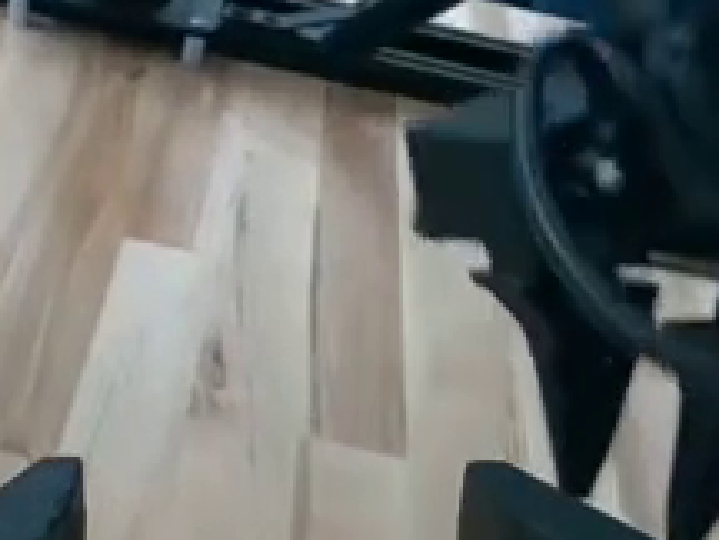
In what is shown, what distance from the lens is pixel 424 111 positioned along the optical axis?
66.8 cm

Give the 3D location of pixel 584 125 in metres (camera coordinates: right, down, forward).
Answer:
(0.057, -0.037, 0.294)

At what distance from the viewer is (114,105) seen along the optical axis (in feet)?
1.898

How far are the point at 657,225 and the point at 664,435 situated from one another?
0.213m

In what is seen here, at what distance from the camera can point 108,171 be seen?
528 mm

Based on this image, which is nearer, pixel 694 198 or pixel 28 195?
pixel 694 198

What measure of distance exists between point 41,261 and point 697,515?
279 millimetres

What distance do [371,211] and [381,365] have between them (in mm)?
118

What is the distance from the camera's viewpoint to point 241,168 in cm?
56.3

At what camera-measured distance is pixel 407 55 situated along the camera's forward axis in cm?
67.7

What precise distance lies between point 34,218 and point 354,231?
6.23 inches

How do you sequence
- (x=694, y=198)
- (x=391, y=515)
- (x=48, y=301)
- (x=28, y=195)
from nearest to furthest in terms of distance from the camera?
1. (x=694, y=198)
2. (x=391, y=515)
3. (x=48, y=301)
4. (x=28, y=195)

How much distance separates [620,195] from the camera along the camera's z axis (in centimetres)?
29.7

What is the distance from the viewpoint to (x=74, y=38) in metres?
0.628

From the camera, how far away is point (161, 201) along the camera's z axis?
51.9 cm

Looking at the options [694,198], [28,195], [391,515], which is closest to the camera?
[694,198]

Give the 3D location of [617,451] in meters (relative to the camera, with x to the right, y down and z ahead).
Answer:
(0.105, 0.076, 0.467)

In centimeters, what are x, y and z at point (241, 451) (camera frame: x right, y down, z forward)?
(-4.6, 6.9, 40.6)

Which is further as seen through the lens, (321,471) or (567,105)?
(321,471)

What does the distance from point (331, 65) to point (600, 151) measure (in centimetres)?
38.7

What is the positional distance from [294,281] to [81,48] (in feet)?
0.734

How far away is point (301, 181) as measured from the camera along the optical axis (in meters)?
0.570

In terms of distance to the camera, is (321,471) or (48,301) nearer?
(321,471)
